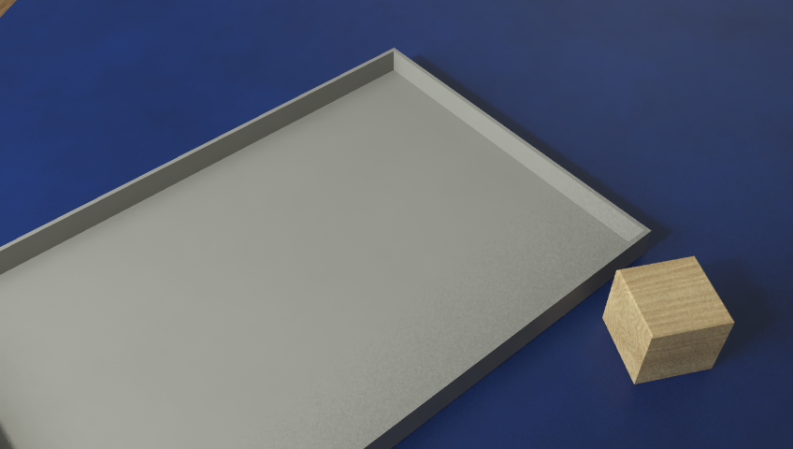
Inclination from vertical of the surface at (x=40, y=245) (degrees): 0
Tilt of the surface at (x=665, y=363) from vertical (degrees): 0
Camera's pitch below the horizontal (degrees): 48
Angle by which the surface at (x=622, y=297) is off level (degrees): 90
